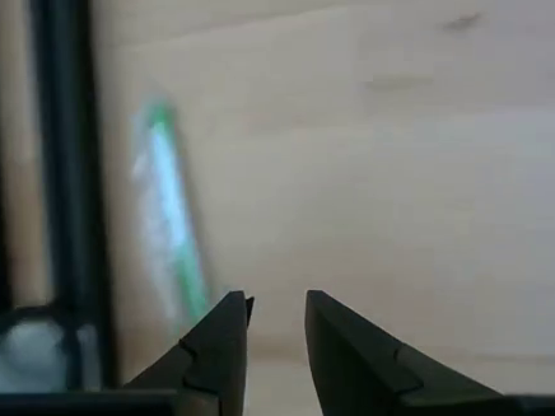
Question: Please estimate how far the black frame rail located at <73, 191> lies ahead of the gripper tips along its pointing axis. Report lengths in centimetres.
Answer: 7.2 cm.

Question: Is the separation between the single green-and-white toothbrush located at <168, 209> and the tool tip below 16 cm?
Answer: Yes.

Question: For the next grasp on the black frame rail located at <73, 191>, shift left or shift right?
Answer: Left.

